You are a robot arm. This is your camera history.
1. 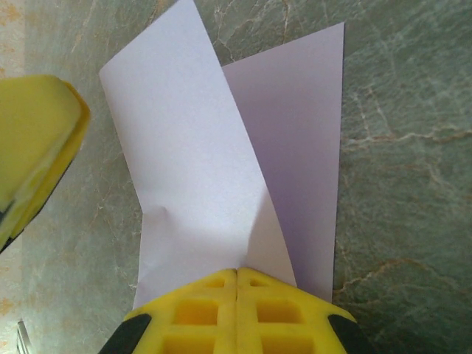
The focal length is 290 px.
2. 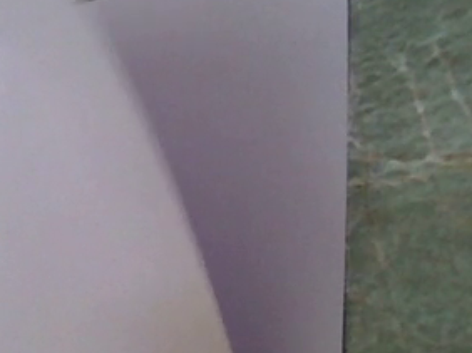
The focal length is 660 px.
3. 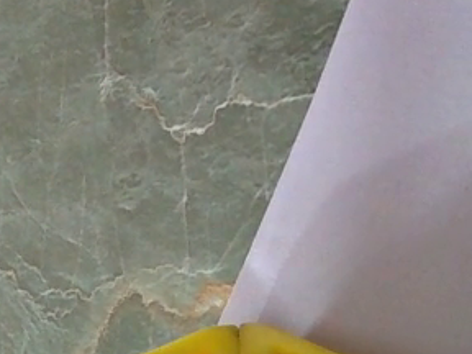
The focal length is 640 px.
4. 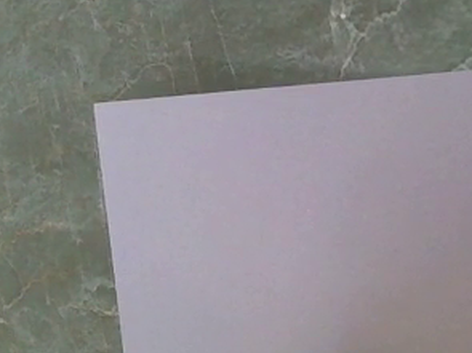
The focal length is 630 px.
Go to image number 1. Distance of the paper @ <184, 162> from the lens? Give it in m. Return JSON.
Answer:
{"estimate_m": 0.113}
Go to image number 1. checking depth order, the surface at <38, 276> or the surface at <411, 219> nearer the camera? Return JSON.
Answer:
{"estimate": "surface at <411, 219>"}
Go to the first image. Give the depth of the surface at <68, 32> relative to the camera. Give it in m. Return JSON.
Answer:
{"estimate_m": 0.293}
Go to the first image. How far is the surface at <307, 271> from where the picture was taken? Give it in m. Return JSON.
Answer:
{"estimate_m": 0.082}
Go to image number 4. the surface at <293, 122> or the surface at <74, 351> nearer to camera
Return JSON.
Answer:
{"estimate": "surface at <293, 122>"}
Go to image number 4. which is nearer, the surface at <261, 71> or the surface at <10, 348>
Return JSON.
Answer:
{"estimate": "surface at <261, 71>"}
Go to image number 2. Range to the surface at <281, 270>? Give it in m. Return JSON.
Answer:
{"estimate_m": 0.085}
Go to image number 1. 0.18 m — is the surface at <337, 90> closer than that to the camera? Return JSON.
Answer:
{"estimate": true}
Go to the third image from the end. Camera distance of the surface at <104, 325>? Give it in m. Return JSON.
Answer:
{"estimate_m": 0.100}
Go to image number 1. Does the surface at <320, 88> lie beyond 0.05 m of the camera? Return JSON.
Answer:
{"estimate": true}
